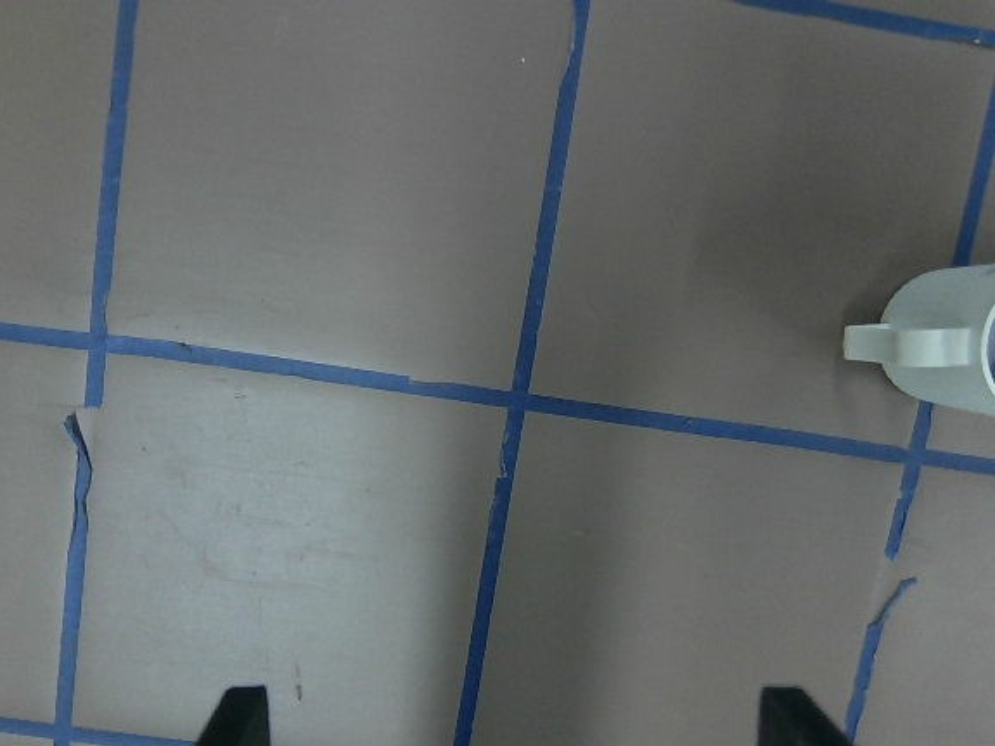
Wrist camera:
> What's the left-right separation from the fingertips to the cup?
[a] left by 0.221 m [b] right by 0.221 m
[b] right by 0.221 m
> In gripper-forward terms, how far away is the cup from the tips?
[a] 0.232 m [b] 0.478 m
[a] 0.232 m
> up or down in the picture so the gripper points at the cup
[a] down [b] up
[b] up
